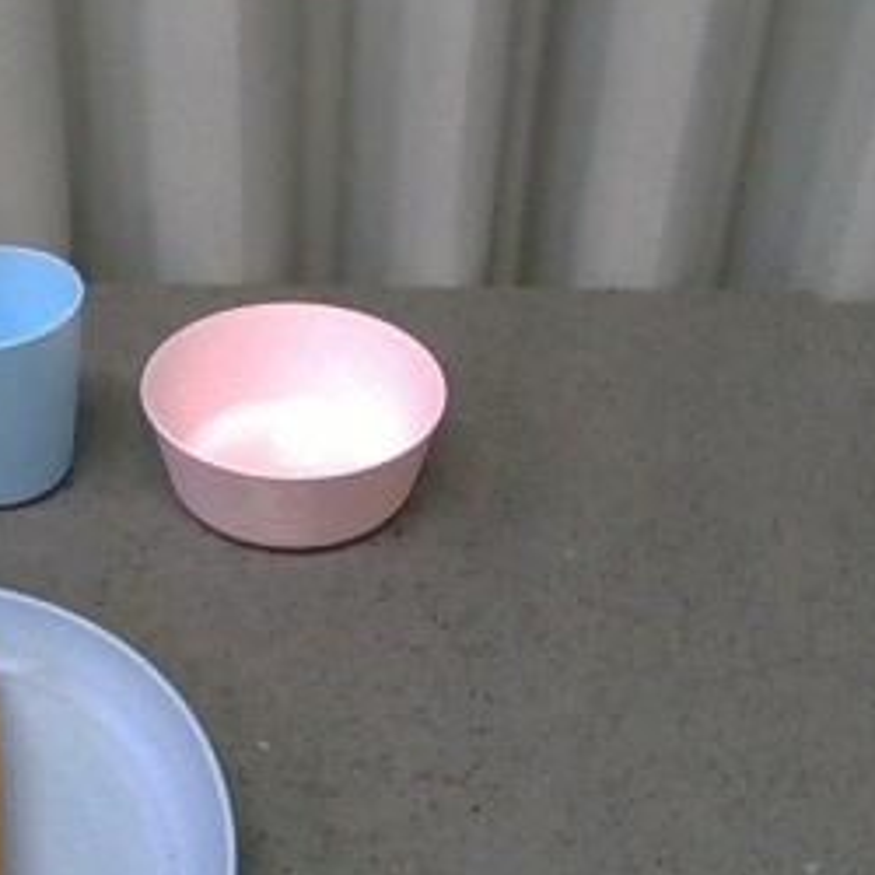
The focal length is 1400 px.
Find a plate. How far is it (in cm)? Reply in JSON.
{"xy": [113, 785], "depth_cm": 42.3}
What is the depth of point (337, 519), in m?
0.519
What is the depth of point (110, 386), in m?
0.632
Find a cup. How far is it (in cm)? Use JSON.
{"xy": [12, 379], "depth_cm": 51.6}
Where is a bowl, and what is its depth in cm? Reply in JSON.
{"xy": [292, 407], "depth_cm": 60.4}
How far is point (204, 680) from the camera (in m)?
0.474
